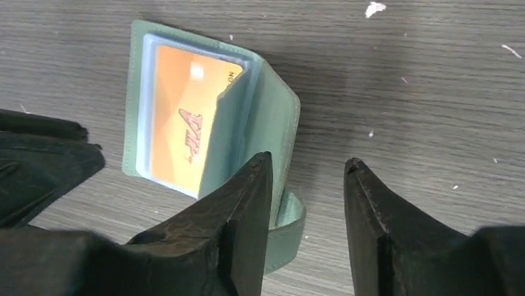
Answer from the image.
- How far is the card holder seen at [211, 103] in front of your fingers, counting only the direction they point?
A. 13.7 cm B. 6.9 cm
- B. 6.9 cm
- For alignment with the orange credit card seen at [195, 76], what lateral step should the arm take?
A. 6.4 cm left B. 6.4 cm right
- A. 6.4 cm left
- Is the card holder seen at [211, 103] located on the left relative to the gripper in this image?
A. Yes B. No
- A. Yes
- What distance along the pointing axis separates the jaws from the orange credit card seen at [195, 76]?
A. 4.7 cm B. 2.8 cm C. 8.1 cm D. 1.6 cm
- C. 8.1 cm
